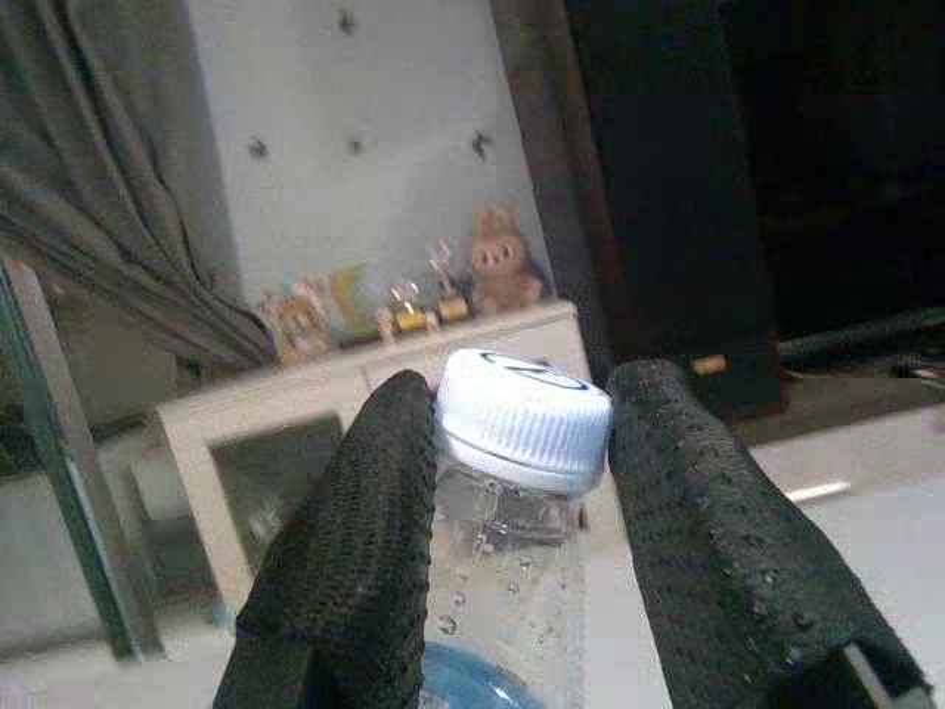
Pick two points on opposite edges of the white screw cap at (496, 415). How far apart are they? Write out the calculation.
Real size: about 2.8 cm
Edges: (437, 400), (607, 445)
Size in the image = sqrt((607 - 437)^2 + (445 - 400)^2) = 176 px
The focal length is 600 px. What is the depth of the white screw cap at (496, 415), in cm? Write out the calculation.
Depth = focal length * real size / size in the image = 600 * 2.8 / 176 = 9.5 cm
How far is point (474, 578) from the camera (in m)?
0.103
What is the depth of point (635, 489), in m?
0.088
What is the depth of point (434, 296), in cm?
121.0
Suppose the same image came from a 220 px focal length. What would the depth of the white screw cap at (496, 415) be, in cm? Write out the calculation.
Depth = focal length * real size / size in the image = 220 * 2.8 / 176 = 3.5 cm
